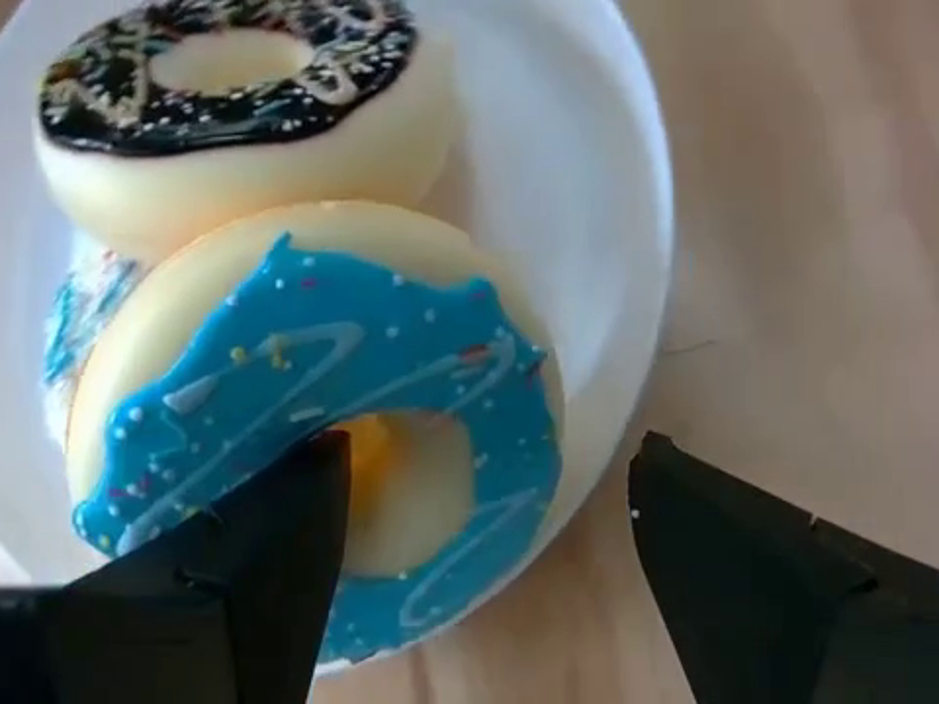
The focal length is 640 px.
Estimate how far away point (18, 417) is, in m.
0.16
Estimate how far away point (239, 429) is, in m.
0.09
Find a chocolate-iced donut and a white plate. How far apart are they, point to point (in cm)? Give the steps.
Chocolate-iced donut: at (235, 98), depth ~ 10.0 cm
White plate: at (634, 216), depth ~ 13.6 cm
Offset across the image ~ 7.5 cm
Depth offset = 13.6 - 10.0 = 3.6 cm
Total distance = sqrt(offset across the image**2 + depth offset**2) = sqrt(7.5**2 + 3.6**2) = 8.3 cm
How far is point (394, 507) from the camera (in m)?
0.10
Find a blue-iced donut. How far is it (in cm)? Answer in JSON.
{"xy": [333, 399], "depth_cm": 8.9}
